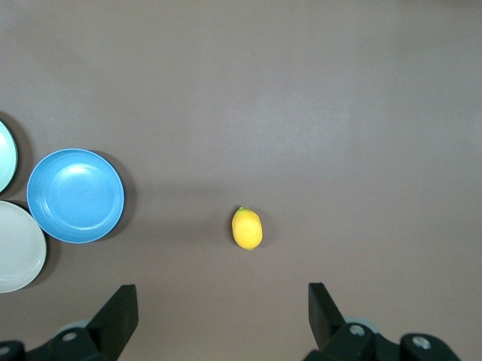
- the lemon offset left or right of the gripper (inches): right 0.9
- the lemon forward separation from the jaw tips along the gripper's pointing direction (inches): 15.7
